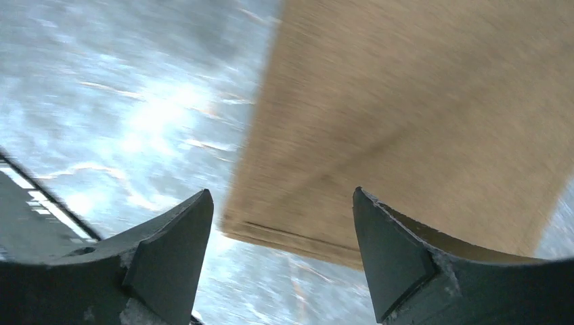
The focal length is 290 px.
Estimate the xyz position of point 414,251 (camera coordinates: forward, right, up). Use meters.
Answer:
(0.080, 0.035, -0.024)

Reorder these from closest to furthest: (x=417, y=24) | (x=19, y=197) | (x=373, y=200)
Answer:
1. (x=373, y=200)
2. (x=417, y=24)
3. (x=19, y=197)

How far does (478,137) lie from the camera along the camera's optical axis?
0.716 ft

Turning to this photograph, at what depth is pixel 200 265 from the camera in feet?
0.422

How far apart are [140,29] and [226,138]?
95 millimetres

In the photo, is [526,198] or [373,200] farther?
[526,198]

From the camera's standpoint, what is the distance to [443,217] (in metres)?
0.231

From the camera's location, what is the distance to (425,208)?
0.229m

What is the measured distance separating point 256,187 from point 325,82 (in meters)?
0.093

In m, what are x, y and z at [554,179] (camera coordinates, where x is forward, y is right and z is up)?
(0.226, 0.209, -0.013)

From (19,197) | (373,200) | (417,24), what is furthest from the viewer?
(19,197)

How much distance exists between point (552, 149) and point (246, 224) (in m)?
0.241

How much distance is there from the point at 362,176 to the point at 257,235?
0.094m

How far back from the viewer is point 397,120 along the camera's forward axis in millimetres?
215

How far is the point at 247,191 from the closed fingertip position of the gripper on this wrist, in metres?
0.081

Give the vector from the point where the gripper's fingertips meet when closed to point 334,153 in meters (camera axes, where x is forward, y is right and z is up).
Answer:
(0.067, 0.038, 0.024)

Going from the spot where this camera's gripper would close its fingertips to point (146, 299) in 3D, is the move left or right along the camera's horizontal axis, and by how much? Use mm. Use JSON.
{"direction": "left", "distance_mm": 36}

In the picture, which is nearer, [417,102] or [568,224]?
[417,102]

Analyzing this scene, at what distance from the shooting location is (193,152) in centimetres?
22.0

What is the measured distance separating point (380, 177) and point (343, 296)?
107 mm

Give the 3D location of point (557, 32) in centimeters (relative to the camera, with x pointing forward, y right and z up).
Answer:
(20.3, 19.0, 9.1)

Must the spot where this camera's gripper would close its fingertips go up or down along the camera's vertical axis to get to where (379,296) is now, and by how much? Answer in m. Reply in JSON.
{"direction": "down", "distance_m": 0.033}

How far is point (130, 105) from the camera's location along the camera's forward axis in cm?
21.2

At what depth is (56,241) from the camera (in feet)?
0.765

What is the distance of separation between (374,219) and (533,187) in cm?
19.4

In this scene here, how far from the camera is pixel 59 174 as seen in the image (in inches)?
8.76
